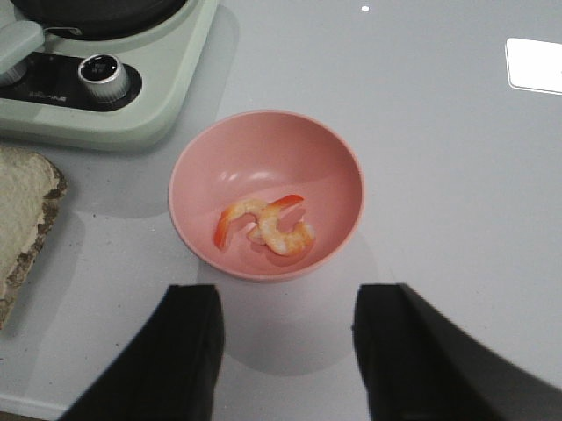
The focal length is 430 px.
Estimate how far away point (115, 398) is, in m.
0.075
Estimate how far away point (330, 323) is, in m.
0.307
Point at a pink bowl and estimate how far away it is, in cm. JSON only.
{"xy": [268, 155], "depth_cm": 34.3}
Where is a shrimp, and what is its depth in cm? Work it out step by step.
Location: (237, 210)
Endpoints: (213, 238), (257, 199)
Size in pixels = sqrt((257 - 213)^2 + (238 - 199)^2) = 59 px
Actual size: about 4.6 cm
Depth = focal length * actual size / size in pixels = 430 * 4.6 / 59 = 33.5 cm
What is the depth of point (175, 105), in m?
0.344
